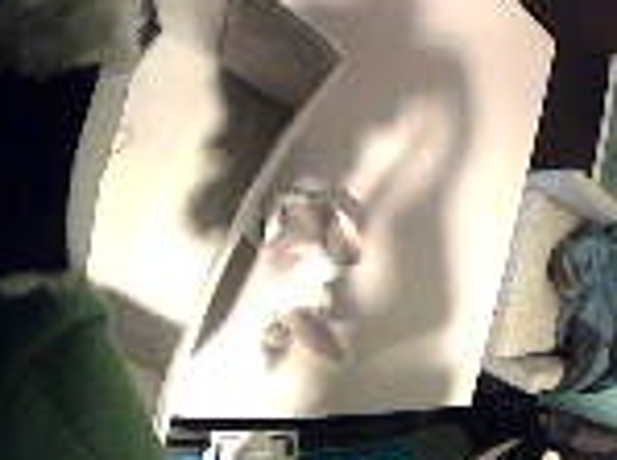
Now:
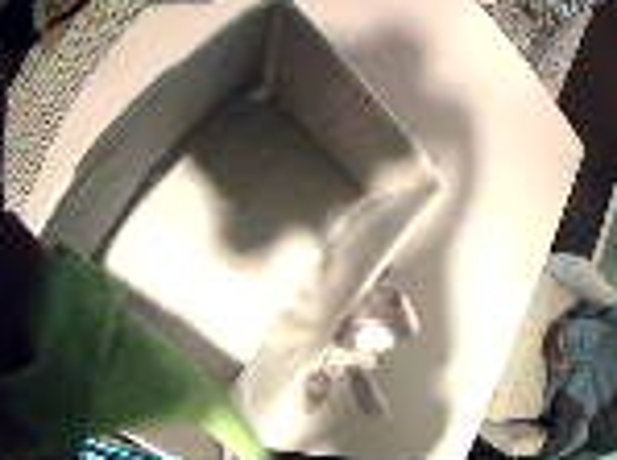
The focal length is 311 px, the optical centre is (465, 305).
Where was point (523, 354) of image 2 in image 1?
[528, 283]
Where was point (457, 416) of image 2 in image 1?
[454, 359]
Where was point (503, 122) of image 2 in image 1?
[450, 18]
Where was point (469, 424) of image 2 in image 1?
[468, 366]
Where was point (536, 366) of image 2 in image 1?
[543, 295]
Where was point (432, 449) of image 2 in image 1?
[432, 395]
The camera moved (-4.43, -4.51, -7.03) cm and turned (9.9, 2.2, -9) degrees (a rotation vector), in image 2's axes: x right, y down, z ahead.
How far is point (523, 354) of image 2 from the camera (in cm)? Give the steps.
Match in image 1: (528, 283)
Lens distortion: small
Without the rotation = (528, 283) rotated by (-9.9, -2.2, 9) degrees = (514, 346)
Shift in x = 514 - 523 = -9 px, too small to triangulate
Depth ~ 123.4 cm
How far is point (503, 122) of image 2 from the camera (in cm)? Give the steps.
Match in image 1: (450, 18)
Lens distortion: too large to triangulate
Depth ~ 52.6 cm
